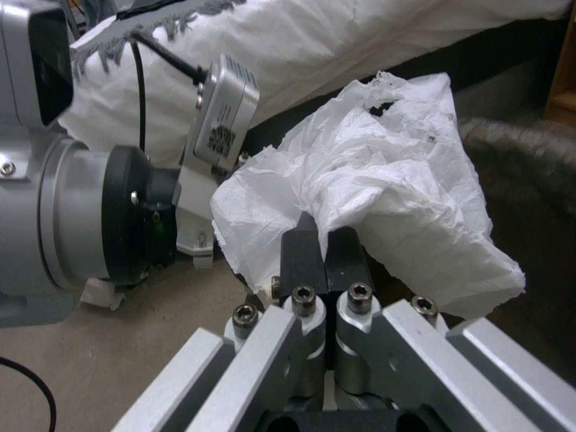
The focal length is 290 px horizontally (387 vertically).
Input: Where along the depth axis is the tissue at [390, 192], counting from the camera?
a. 13.9 cm
b. 90.9 cm
c. 48.6 cm
d. 25.9 cm
Output: a
Input: what depth is the spot at pixel [324, 188] at
a. 15.2 cm
b. 33.2 cm
Output: a
Input: Would you say the spot at pixel [236, 223] or the spot at pixel [423, 33] is farther from the camera?
a. the spot at pixel [423, 33]
b. the spot at pixel [236, 223]
Output: a
Input: So which is further, the spot at pixel [456, 49] or the spot at pixel [288, 63]?
a. the spot at pixel [456, 49]
b. the spot at pixel [288, 63]
Output: a
Input: The spot at pixel [440, 40] and the spot at pixel [208, 41]: which is further from the camera?
a. the spot at pixel [440, 40]
b. the spot at pixel [208, 41]
Output: a
